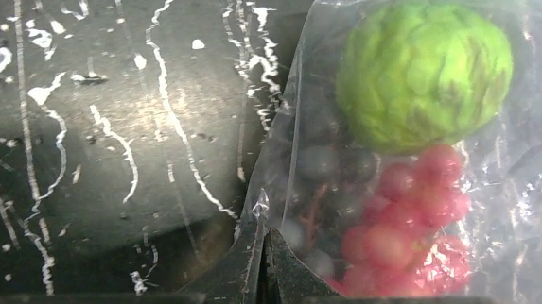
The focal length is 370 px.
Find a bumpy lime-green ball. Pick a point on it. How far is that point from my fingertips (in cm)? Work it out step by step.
Where the fingertips would meet: pixel (262, 232), depth ≈ 14.9 cm
Bumpy lime-green ball: pixel (424, 75), depth ≈ 14.4 cm
Forward = object depth - fingertip depth = 14.4 - 14.9 = -0.5 cm
Right of the fingertips ≈ 6.3 cm
Down from the fingertips ≈ -6.2 cm
Straight-line distance = sqrt(forward^2 + right^2 + down^2) = sqrt((-0.5)^2 + 6.3^2 + (-6.2)^2) = 8.9 cm
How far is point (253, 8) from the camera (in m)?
0.174
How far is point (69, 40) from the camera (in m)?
0.138
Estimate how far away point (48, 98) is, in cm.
13.6
